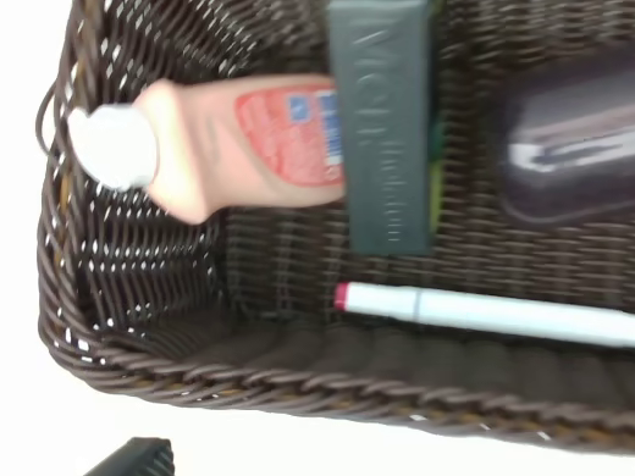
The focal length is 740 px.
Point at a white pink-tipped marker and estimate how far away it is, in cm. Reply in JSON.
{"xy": [511, 317], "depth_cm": 32.2}
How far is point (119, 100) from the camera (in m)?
0.29
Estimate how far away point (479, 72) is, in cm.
33.6
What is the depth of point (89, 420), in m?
0.36
